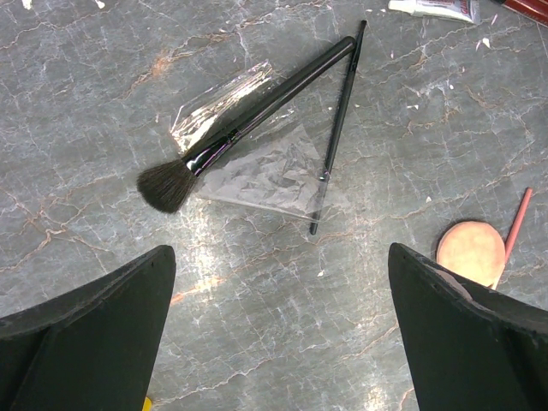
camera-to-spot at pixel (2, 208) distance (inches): 11.0
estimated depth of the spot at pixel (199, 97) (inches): 10.7
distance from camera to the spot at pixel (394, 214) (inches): 11.7
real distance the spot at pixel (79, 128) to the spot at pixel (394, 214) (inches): 9.8
